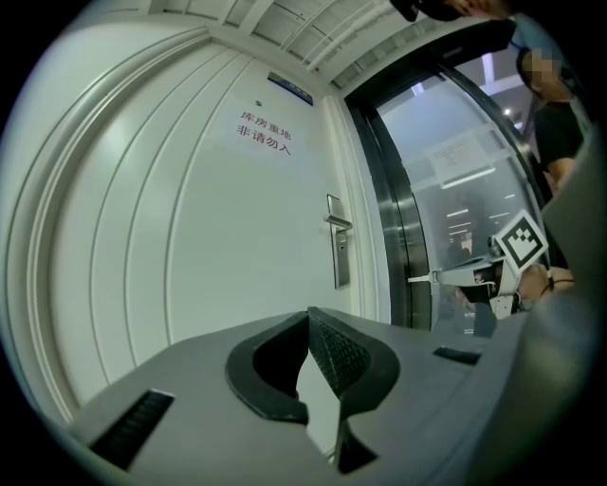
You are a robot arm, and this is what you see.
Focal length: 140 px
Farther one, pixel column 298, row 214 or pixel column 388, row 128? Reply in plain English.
Pixel column 388, row 128 is farther.
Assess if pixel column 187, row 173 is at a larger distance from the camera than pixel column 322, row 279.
No.
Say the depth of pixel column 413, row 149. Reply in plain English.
Looks like 69.8 cm.
